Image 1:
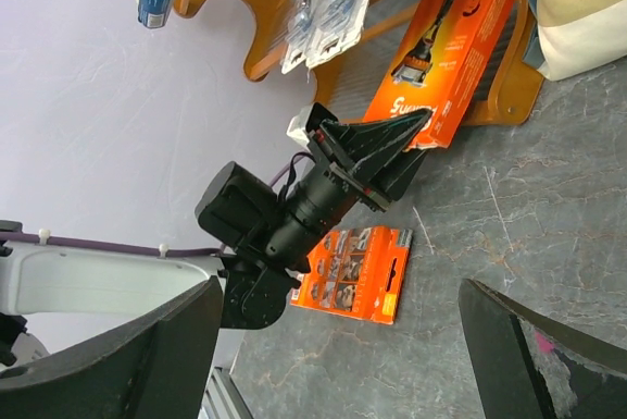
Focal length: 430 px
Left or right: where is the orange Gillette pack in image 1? Right
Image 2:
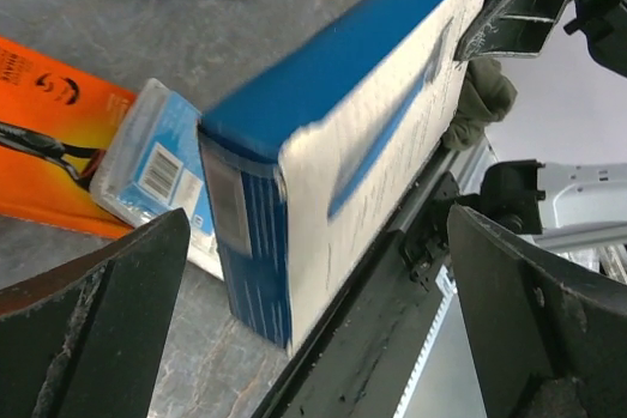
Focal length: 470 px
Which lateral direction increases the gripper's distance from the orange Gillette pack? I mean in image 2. Right
